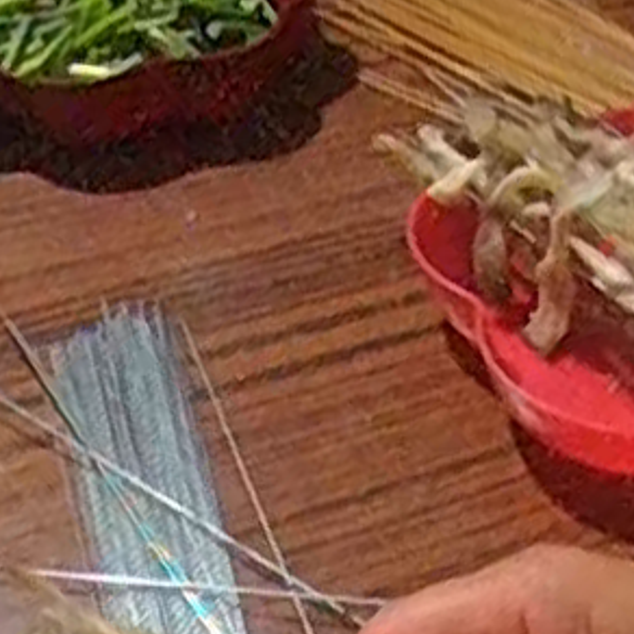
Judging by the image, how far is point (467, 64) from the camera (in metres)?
0.696

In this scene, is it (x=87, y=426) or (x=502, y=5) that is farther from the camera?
(x=502, y=5)

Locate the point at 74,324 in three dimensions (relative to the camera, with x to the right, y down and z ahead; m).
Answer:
(-0.091, 0.003, 0.526)

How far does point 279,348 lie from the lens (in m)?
0.516

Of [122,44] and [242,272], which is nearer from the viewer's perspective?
[242,272]

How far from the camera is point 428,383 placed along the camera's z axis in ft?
1.617

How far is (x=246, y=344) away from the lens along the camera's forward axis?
51.9 centimetres

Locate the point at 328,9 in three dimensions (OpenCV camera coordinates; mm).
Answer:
(7, -159, 725)

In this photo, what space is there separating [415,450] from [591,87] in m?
0.273

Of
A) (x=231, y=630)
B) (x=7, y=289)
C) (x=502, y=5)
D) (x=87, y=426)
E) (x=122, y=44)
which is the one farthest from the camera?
(x=502, y=5)

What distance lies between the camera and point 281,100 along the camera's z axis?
0.657m

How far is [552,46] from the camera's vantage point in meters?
0.688

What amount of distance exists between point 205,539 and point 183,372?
0.087 metres

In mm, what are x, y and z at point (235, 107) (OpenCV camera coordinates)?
(-38, -98, 654)

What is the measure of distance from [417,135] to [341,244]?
0.177 ft

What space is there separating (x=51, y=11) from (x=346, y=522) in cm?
33.3

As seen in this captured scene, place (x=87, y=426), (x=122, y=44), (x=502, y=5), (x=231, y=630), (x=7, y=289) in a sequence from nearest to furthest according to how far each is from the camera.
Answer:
(x=231, y=630) → (x=87, y=426) → (x=7, y=289) → (x=122, y=44) → (x=502, y=5)

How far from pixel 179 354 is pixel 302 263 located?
0.076m

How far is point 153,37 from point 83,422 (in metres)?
0.246

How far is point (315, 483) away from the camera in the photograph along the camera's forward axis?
45.5cm

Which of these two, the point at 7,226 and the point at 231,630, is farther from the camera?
the point at 7,226

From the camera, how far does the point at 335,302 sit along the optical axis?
53.6cm

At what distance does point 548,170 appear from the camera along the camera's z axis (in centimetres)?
50.1
